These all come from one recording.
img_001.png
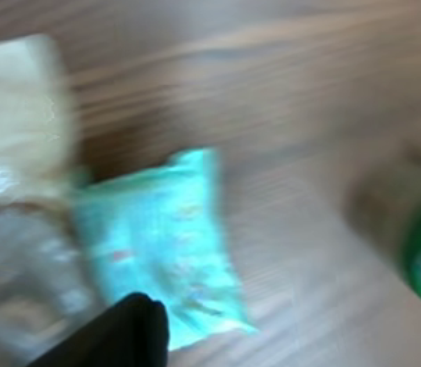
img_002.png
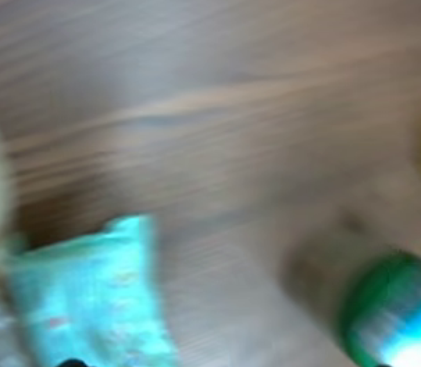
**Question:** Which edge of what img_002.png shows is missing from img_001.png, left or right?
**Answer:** right

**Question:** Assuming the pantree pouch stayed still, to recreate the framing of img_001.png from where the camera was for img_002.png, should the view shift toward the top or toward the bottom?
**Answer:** toward the bottom

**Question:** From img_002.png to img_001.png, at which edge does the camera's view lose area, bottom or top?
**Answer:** top

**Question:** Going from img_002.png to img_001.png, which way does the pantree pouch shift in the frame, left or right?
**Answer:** right

